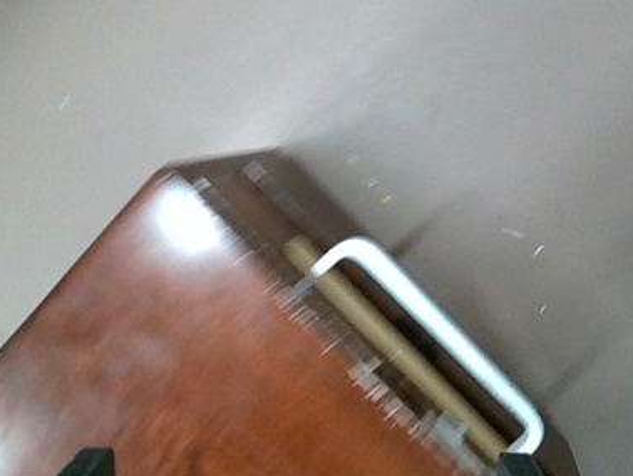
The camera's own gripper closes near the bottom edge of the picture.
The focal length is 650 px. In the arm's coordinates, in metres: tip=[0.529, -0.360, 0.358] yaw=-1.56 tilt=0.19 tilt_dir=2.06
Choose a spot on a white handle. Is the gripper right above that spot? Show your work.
White handle: pixel (364, 252)
Spot straight below the gripper: (393, 267)
Error right in the picture ≈ -0.016 m
Error up in the picture ≈ 0.008 m
Picture right, in the arm's axes = (cos(yaw), sin(yaw)) = (cos(-1.56), sin(-1.56)) = (0.011, -1.000)
Picture up, in the arm's axes = (-sin(yaw), cos(yaw)) = (1.000, 0.011)
Move = error right · picture right + error up · picture up = -0.016 · (0.011, -1.000) + 0.008 · (1.000, 0.011) = (0.008, 0.016) m
Target = tip + move = (0.529, -0.360) + (0.008, 0.016) = (0.537, -0.344) m
Length of the move = √(0.008² + 0.016²) = 0.018 m
Lined up (within 0.02 m)? 0.018 < 0.02, so yes
